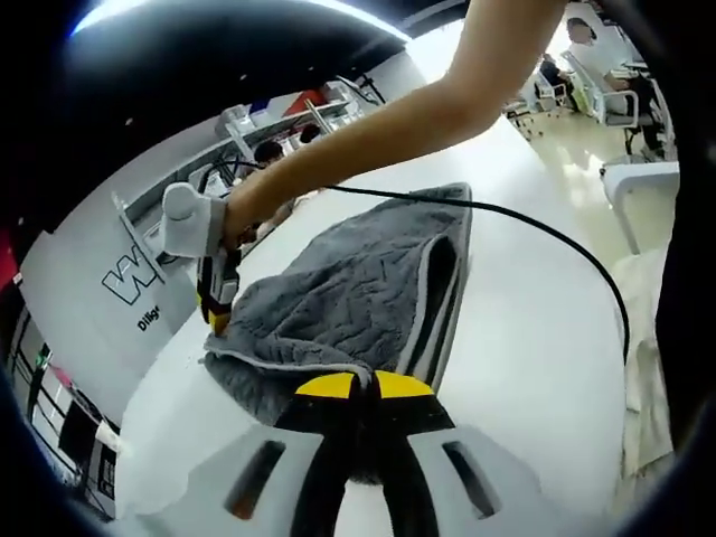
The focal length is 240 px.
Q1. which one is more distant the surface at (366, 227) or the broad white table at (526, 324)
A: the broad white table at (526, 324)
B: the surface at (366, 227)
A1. B: the surface at (366, 227)

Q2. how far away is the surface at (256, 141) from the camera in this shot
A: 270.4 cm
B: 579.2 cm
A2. A: 270.4 cm

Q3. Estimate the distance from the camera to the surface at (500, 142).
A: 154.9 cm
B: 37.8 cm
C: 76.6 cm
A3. B: 37.8 cm

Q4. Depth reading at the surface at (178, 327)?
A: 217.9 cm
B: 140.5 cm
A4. B: 140.5 cm

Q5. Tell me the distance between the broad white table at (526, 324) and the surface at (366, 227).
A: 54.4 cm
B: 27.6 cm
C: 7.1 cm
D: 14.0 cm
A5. B: 27.6 cm

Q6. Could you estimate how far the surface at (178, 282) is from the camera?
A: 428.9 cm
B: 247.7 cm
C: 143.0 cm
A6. C: 143.0 cm

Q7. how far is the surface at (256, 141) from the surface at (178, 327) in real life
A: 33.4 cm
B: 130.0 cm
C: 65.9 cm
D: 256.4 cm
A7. D: 256.4 cm

